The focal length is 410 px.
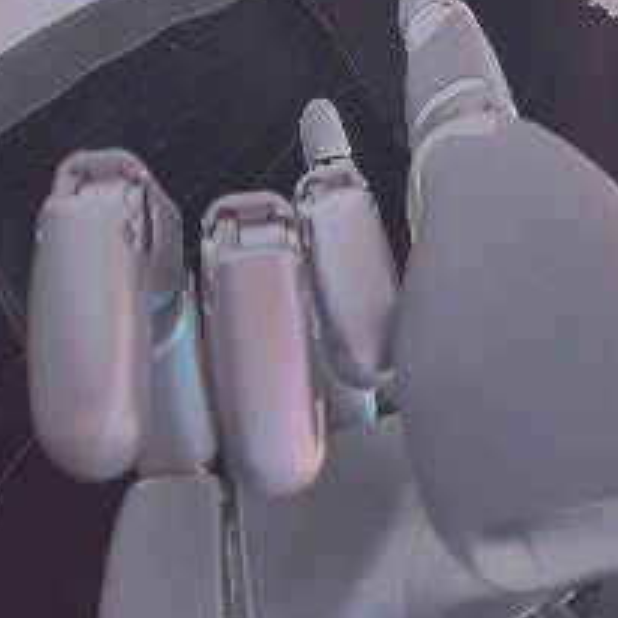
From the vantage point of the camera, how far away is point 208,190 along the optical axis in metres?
0.784

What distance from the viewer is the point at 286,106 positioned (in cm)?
82.5

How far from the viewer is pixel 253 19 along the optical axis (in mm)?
761

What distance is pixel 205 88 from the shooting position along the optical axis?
74.9cm

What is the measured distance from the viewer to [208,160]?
0.779 meters

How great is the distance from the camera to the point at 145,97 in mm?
705

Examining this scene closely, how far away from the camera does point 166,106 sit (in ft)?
2.378

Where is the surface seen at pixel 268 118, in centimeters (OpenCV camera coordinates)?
(-9.4, -30.7, 81.3)

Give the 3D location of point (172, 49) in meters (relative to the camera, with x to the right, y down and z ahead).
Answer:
(-0.282, -0.367, 0.705)

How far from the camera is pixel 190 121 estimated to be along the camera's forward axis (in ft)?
2.463

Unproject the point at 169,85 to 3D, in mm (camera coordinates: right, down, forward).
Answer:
(-281, -314, 718)

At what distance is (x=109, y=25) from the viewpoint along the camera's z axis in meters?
0.248
